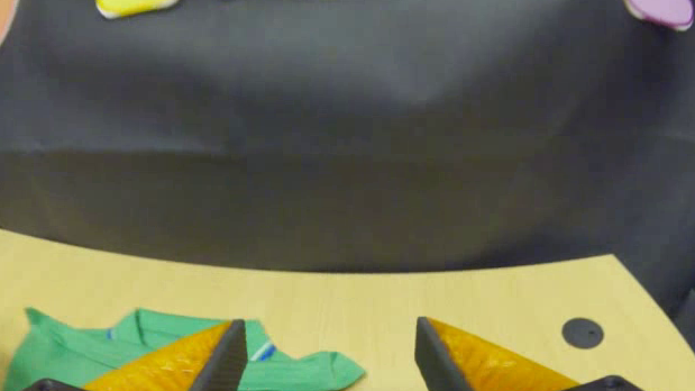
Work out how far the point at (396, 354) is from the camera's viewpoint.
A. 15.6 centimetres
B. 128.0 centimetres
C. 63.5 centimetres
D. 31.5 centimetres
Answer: D
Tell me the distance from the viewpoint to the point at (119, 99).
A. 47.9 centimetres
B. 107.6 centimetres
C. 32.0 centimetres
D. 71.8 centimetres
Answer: C
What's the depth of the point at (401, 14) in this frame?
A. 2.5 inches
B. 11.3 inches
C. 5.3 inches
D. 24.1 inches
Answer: B
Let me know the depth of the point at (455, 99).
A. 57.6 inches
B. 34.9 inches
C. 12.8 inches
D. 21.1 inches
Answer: C
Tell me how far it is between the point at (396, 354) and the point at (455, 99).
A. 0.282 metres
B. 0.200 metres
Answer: A
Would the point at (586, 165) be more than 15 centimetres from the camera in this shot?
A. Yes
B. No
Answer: A
